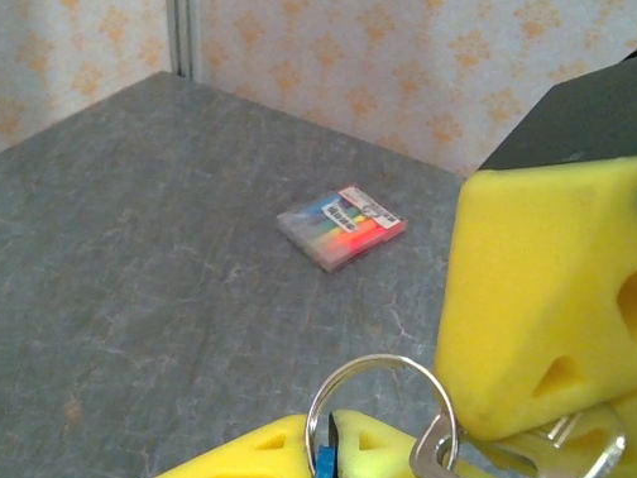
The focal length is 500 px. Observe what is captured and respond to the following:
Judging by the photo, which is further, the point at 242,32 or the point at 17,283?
the point at 242,32

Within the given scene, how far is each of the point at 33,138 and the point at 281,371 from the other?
491mm

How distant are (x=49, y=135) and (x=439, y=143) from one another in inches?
22.64

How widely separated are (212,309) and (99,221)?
0.187m

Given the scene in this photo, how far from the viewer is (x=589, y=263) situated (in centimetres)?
5.2

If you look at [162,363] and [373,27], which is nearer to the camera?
[162,363]

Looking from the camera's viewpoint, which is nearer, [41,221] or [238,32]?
[41,221]

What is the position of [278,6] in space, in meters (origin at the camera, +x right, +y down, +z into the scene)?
(-0.063, -0.365, 0.791)

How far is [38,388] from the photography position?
0.410 m

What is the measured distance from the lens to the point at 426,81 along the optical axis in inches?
29.71

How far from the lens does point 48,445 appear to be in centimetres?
37.6

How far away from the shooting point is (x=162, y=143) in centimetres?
70.8

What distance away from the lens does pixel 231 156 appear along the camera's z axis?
2.325 feet

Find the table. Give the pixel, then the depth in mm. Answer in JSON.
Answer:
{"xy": [114, 267], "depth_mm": 521}

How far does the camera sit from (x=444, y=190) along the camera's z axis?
0.716 metres

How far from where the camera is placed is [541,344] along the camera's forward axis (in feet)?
0.183

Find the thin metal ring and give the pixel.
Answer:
[381,357]

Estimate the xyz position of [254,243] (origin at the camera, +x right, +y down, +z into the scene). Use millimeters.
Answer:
(-74, 5, 579)

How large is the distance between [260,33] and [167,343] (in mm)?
574
